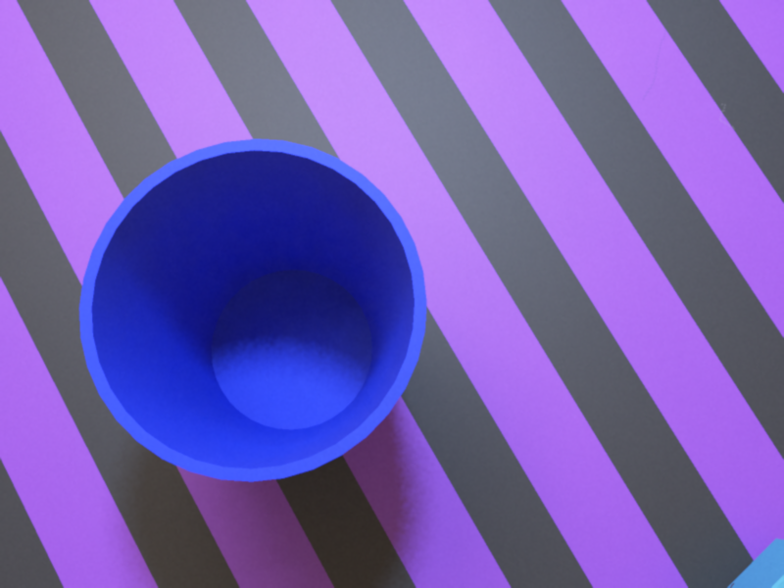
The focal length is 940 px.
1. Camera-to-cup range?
12.6 inches
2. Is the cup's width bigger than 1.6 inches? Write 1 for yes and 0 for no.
1
